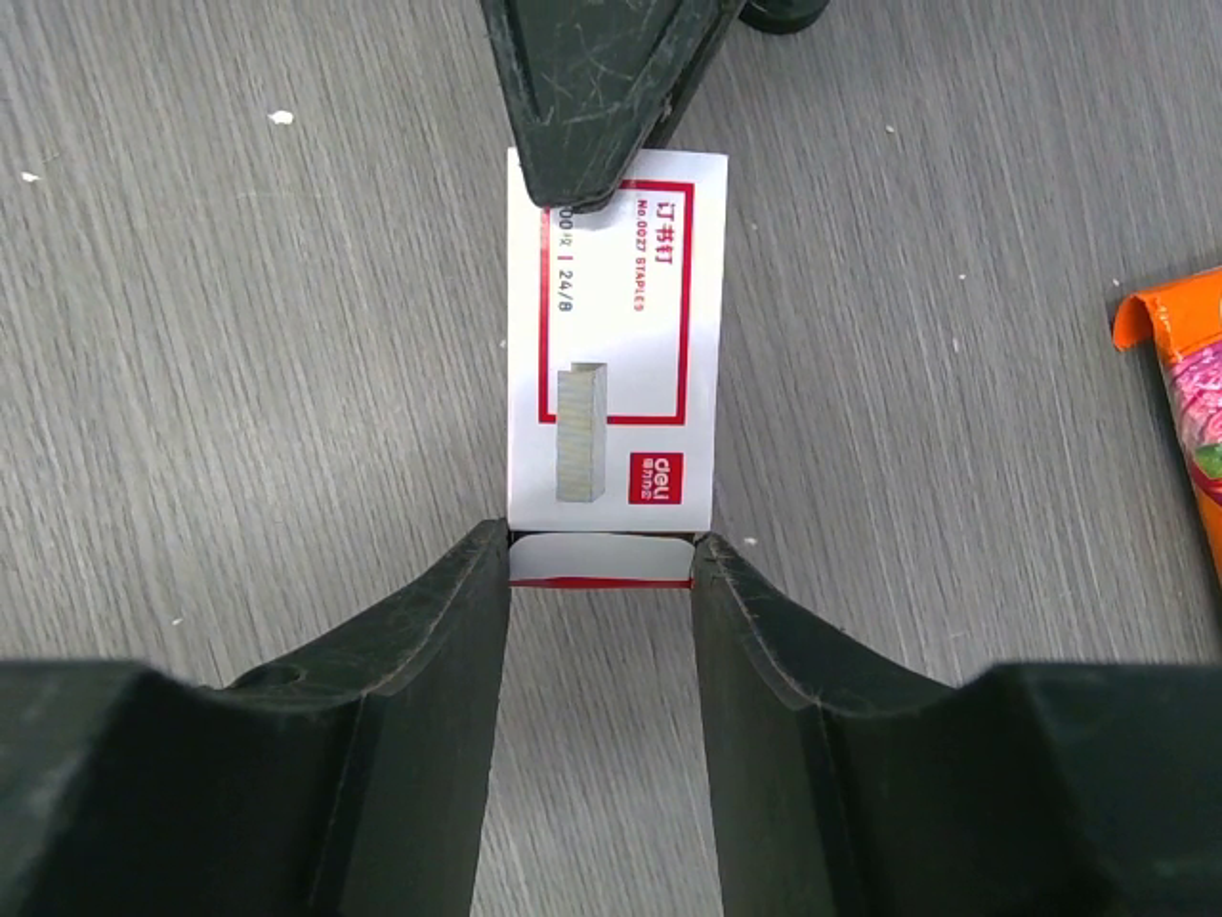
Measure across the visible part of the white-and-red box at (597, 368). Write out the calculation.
Physical span ≈ 3.9 cm
Endpoints: (508, 368), (716, 368)
Span in the image = 716 - 508 = 208 px
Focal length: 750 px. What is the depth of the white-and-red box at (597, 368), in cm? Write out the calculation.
Depth = focal length * physical span / span in the image = 750 * 3.9 / 208 = 14.1 cm
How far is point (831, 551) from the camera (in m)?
0.226
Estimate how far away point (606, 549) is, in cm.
14.6
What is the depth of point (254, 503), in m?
0.194
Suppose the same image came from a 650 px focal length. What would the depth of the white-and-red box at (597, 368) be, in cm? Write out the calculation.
Depth = focal length * physical span / span in the image = 650 * 3.9 / 208 = 12.2 cm
